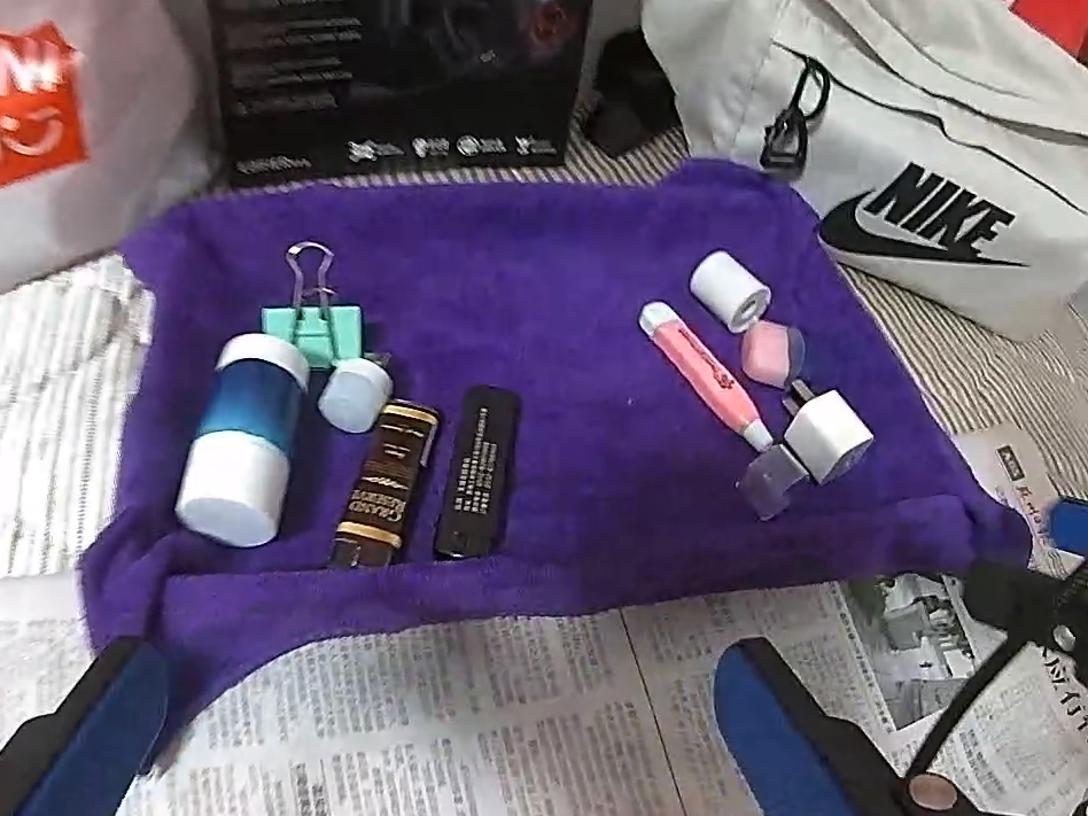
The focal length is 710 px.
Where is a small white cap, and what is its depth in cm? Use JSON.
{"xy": [355, 394], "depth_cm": 27.0}
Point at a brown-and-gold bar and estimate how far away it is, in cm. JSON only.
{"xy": [386, 484], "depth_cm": 25.6}
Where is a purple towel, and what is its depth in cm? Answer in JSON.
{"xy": [543, 293], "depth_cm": 33.5}
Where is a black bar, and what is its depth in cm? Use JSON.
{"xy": [480, 472], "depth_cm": 25.9}
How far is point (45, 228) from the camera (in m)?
0.302
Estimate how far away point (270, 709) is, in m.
0.218
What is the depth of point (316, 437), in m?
0.278
